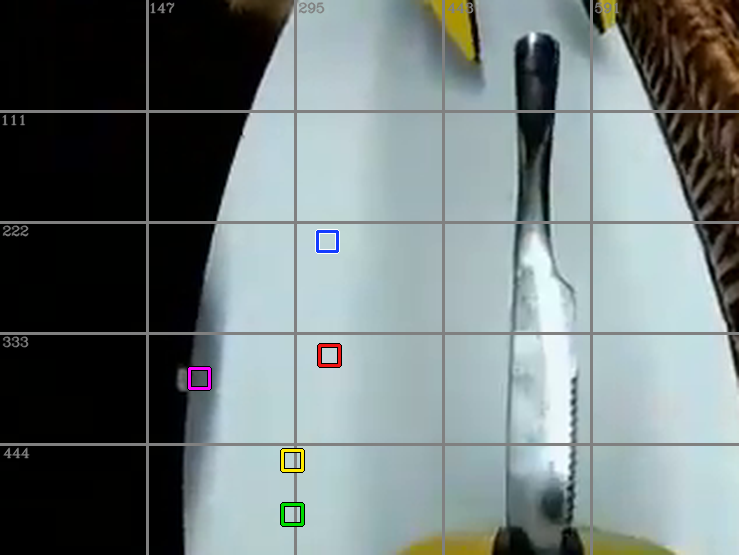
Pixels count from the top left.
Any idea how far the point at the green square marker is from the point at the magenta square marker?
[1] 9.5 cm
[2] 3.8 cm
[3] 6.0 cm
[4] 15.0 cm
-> [3] 6.0 cm
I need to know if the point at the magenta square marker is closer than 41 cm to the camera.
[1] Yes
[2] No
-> [1] Yes
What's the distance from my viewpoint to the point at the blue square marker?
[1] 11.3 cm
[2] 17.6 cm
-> [2] 17.6 cm
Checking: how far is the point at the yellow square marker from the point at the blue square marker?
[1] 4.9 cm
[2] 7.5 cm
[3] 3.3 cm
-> [2] 7.5 cm
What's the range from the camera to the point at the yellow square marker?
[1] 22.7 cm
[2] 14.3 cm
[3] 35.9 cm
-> [2] 14.3 cm
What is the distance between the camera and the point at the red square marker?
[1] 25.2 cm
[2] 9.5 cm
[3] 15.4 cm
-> [3] 15.4 cm
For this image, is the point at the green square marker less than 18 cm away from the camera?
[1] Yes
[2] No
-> [1] Yes
